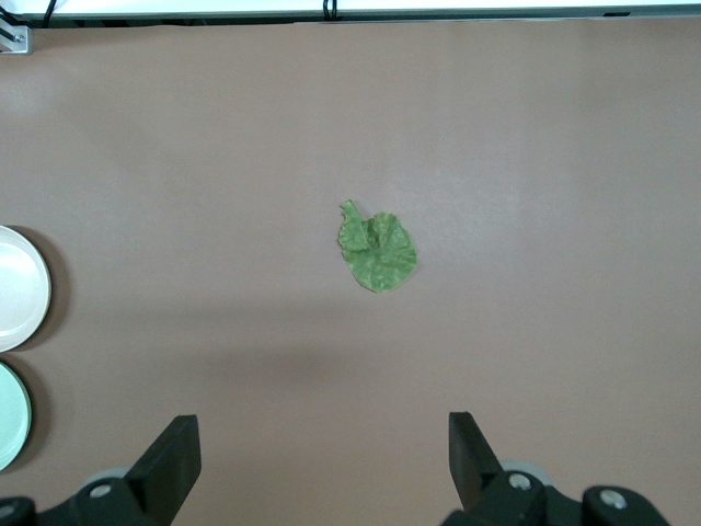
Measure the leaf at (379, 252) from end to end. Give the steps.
Real size ≈ 14.4 cm
Edge pixels: (350, 201), (399, 285)
Apparent size = √((399 - 350)² + (285 - 201)²) = 97 px
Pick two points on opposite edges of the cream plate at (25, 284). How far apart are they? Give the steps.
Real size ≈ 15.4 cm
Edge pixels: (25, 239), (25, 340)
Apparent size = 340 - 239 = 101 px
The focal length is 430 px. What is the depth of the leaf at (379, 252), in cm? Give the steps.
Depth = focal length · real size / apparent size = 430 · 14.4 / 97 = 63.8 cm
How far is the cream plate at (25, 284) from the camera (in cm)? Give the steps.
Depth = focal length · real size / apparent size = 430 · 15.4 / 101 = 65.6 cm
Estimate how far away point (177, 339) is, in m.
0.646
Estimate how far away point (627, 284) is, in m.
0.618
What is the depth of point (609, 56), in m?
0.612
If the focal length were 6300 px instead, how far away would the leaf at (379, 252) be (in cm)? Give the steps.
Depth = focal length · real size / apparent size = 6300 · 14.4 / 97 = 935.3 cm
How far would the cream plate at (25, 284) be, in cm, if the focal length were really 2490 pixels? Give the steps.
Depth = focal length · real size / apparent size = 2490 · 15.4 / 101 = 379.7 cm
